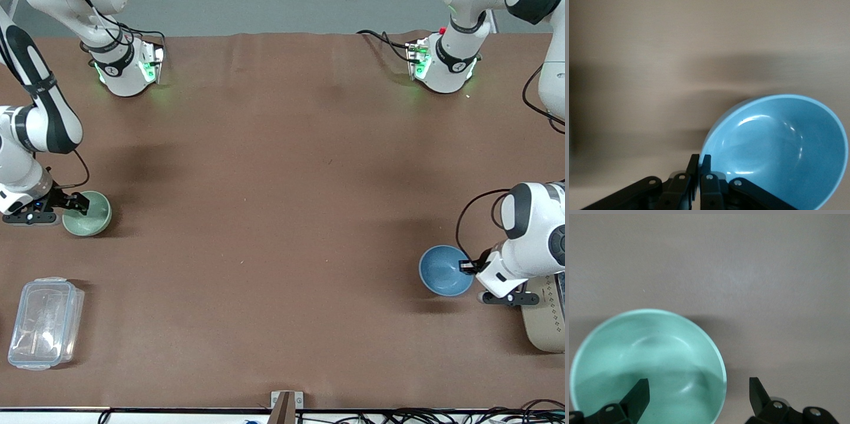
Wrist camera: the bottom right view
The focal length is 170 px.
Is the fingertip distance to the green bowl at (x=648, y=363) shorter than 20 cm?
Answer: yes
